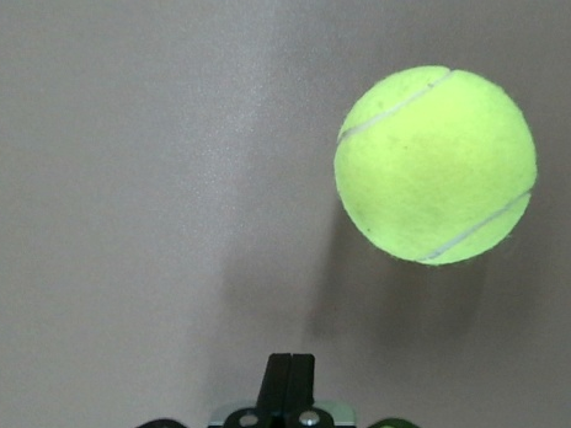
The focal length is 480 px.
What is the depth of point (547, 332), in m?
0.198
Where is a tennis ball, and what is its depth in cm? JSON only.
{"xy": [435, 155], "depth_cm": 14.3}
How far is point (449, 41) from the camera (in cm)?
18.7
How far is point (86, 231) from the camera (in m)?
0.198
